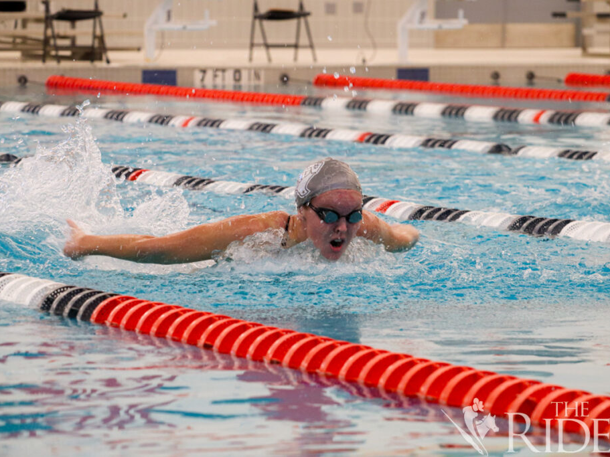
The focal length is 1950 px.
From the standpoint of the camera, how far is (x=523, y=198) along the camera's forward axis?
37.8 ft

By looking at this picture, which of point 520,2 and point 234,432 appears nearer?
point 234,432

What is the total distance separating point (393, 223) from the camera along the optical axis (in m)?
10.2

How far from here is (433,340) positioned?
6.10m

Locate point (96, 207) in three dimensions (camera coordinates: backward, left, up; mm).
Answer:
(-9947, 1067, 109)

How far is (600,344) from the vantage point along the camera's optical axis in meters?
6.04

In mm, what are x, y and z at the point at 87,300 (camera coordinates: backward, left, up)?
(-6653, 743, -247)

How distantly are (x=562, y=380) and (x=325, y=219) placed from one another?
6.63 feet

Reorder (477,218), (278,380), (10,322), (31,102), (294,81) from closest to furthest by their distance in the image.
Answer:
(278,380)
(10,322)
(477,218)
(31,102)
(294,81)

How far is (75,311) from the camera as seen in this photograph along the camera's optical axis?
661 centimetres

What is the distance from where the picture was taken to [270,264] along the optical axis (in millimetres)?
7777

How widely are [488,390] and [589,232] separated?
4.50 m

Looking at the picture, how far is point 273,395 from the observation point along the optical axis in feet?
16.5

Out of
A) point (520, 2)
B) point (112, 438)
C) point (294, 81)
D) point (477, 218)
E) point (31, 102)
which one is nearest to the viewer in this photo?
point (112, 438)

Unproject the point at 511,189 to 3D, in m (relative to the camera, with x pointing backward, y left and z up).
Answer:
(-12.03, -1.28, 0.24)

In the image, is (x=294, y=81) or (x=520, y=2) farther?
(x=520, y=2)

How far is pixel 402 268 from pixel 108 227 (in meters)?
1.75

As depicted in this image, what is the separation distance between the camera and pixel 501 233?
9.56 metres

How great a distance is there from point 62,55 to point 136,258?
18966 millimetres

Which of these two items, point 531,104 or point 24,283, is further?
point 531,104

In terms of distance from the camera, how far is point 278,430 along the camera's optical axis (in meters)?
4.57

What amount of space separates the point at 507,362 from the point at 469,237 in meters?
3.78

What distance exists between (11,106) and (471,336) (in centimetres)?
1300
